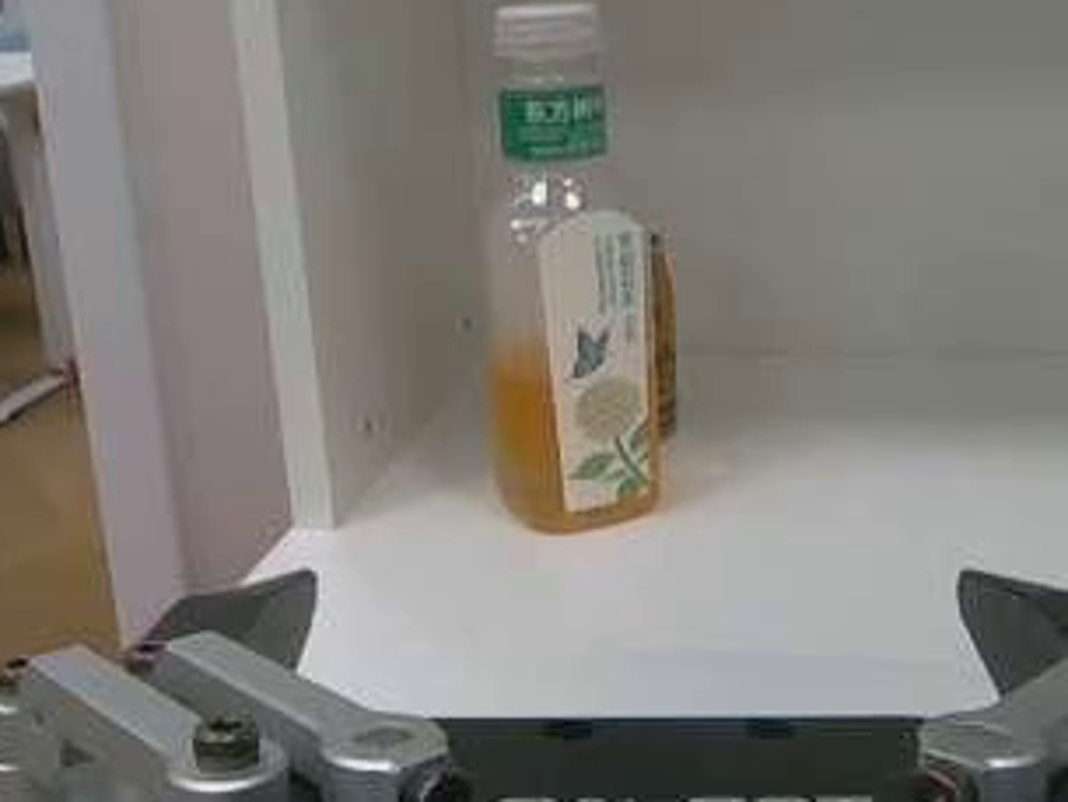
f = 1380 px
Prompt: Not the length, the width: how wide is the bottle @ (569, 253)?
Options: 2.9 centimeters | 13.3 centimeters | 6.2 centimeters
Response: 6.2 centimeters

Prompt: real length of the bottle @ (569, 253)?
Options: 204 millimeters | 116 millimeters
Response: 204 millimeters

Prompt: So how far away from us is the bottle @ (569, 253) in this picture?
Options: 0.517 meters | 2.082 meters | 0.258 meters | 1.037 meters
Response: 0.517 meters

